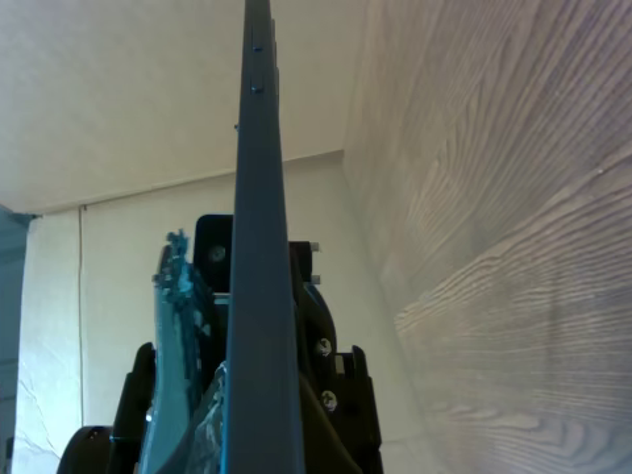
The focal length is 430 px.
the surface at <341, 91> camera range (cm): 75.0
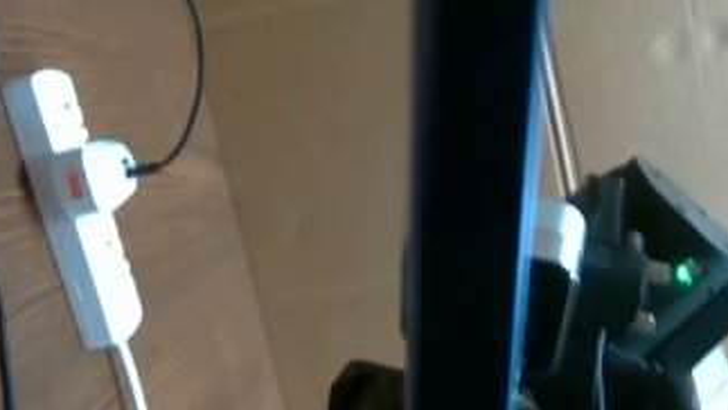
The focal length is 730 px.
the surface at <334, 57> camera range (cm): 93.9
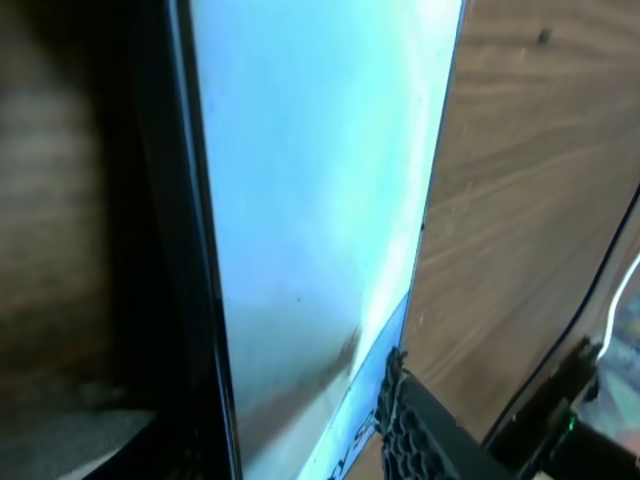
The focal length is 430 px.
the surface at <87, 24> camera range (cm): 5.1
